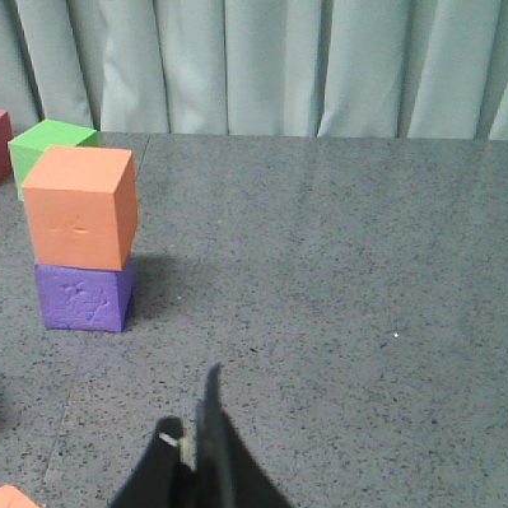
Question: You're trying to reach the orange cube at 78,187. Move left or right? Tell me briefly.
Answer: Left!

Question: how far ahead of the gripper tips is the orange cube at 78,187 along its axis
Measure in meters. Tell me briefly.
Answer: 0.296 meters forward.

